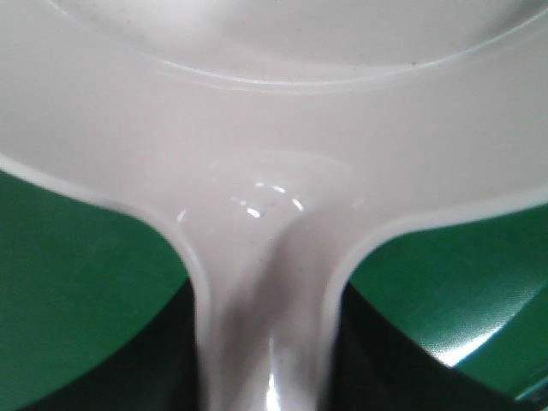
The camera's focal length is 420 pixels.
viewer distance to point (148, 147)	11.5 centimetres.
viewer distance to point (66, 265)	19.8 centimetres.
viewer distance to point (353, 153)	11.6 centimetres.
